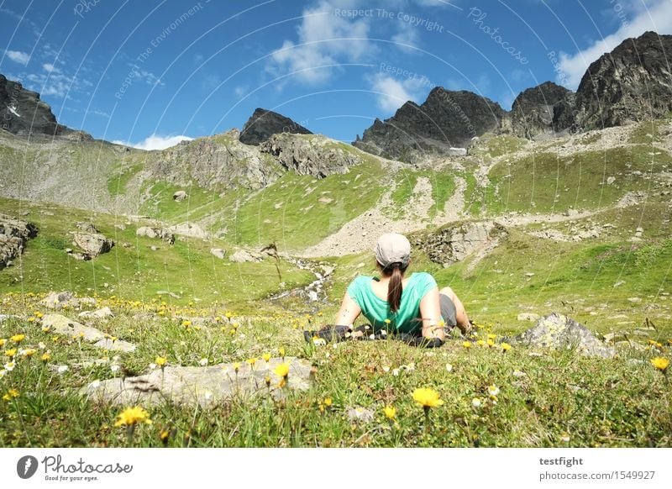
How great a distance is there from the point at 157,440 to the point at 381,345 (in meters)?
3.42

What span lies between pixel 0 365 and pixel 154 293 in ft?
160

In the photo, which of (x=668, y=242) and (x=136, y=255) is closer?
(x=668, y=242)

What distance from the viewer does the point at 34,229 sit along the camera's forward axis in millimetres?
52625

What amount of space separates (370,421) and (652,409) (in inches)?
96.1

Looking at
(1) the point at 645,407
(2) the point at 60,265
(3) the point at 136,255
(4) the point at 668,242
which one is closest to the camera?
(1) the point at 645,407

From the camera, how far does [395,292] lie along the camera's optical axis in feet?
20.7

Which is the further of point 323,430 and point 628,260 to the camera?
point 628,260

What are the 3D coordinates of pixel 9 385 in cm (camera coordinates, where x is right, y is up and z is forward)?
(-307, -132, 347)

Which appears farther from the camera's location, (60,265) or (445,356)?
(60,265)

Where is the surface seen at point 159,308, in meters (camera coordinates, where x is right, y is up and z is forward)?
(-5.61, -2.04, 11.73)

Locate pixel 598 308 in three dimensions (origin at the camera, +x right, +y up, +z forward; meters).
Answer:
(21.32, -5.22, 30.02)

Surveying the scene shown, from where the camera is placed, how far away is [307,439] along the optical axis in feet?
9.72

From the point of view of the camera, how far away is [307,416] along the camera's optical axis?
10.3ft

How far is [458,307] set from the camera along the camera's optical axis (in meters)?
7.88

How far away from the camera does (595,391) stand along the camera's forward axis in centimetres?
391

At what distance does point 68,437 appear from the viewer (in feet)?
9.32

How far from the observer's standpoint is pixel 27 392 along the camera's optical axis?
338 centimetres

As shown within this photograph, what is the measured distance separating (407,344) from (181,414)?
3.27 m

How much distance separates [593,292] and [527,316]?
10.2 meters

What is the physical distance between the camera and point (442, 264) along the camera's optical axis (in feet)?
185

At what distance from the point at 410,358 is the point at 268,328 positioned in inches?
194

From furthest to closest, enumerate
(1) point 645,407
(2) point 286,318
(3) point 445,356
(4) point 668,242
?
(4) point 668,242, (2) point 286,318, (3) point 445,356, (1) point 645,407
